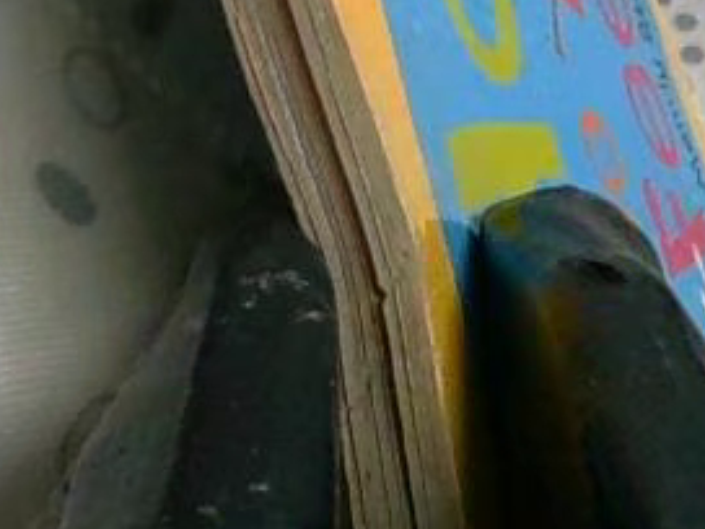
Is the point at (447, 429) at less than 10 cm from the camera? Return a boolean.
True
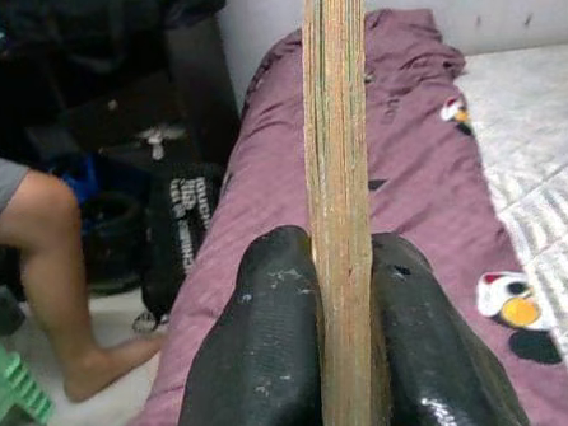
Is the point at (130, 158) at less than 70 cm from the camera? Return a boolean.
False
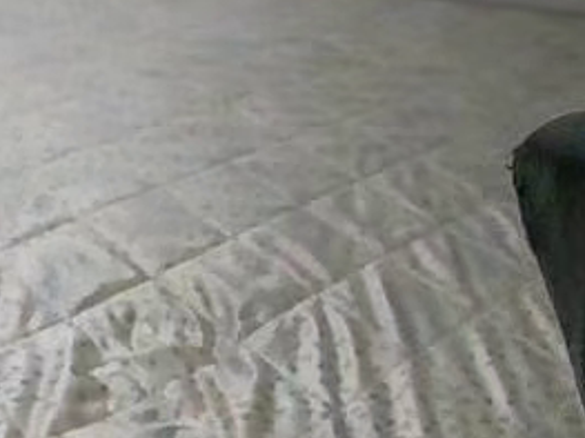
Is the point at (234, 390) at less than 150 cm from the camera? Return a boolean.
True
